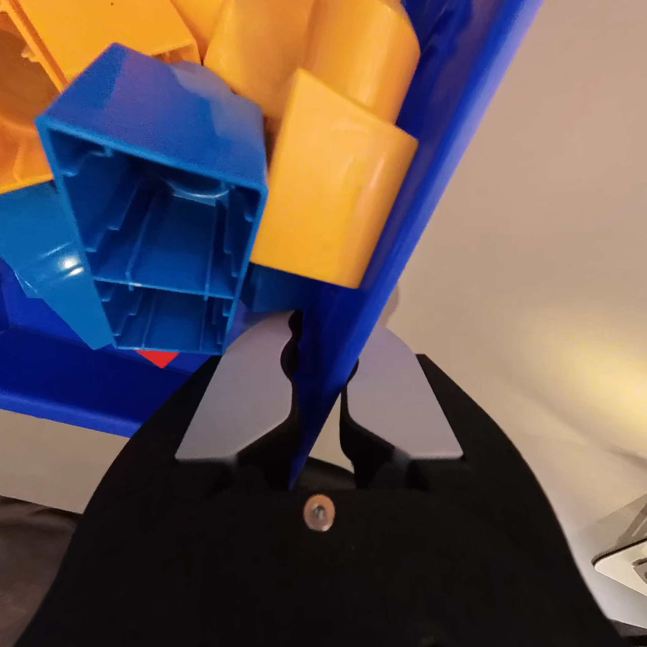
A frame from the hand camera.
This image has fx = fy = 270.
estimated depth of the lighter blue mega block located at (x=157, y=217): 8.7 centimeters
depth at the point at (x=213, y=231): 9.2 centimeters
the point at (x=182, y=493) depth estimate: 5.7 centimeters
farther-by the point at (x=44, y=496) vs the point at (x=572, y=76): 16.0 centimeters
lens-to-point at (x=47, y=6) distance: 7.2 centimeters
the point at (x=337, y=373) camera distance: 9.0 centimeters
